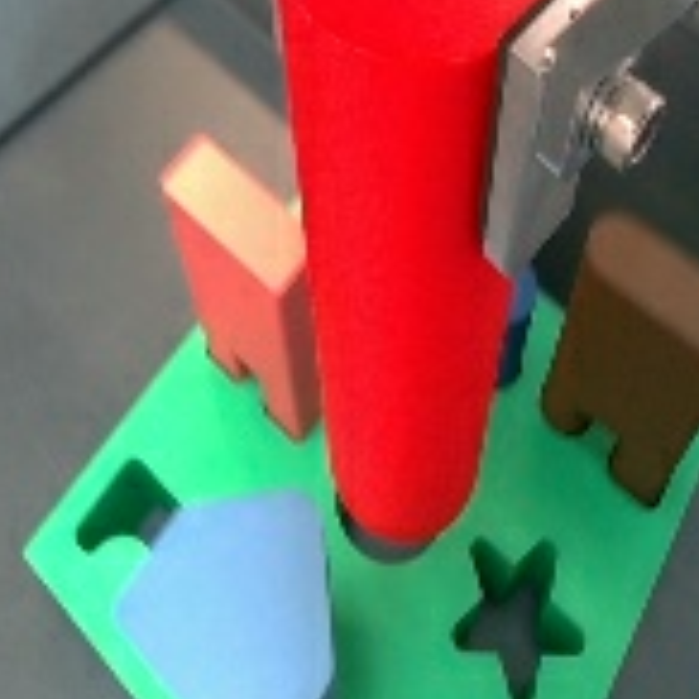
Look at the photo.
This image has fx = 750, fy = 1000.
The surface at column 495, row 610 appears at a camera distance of 377mm.
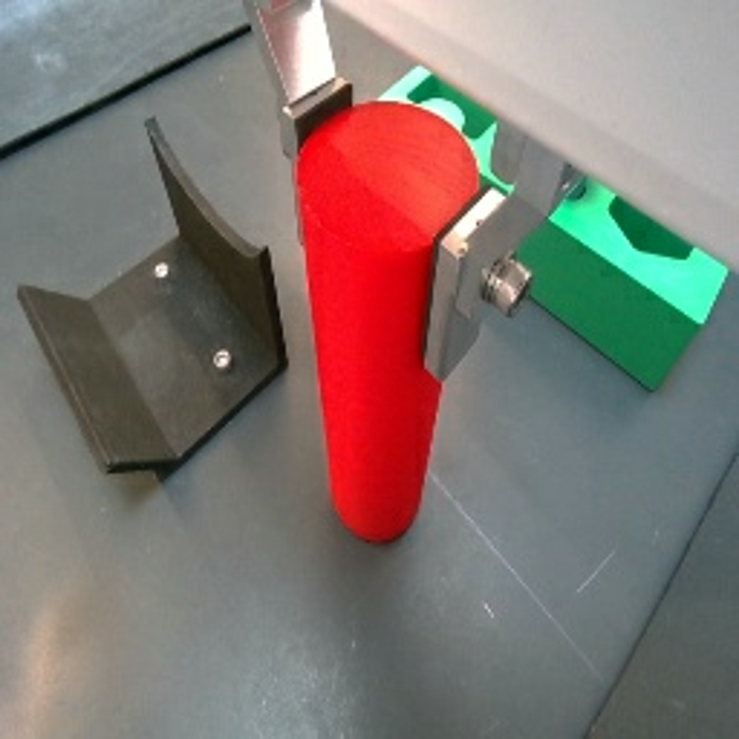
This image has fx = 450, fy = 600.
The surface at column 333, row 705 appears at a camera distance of 202mm.
